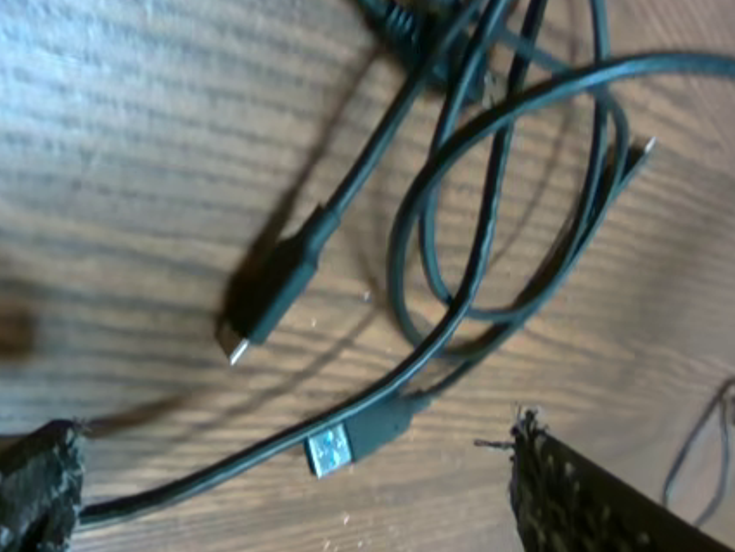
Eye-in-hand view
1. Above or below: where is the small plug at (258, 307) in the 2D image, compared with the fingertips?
above
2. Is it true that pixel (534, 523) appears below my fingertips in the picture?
yes
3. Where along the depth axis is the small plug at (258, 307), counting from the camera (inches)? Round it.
5
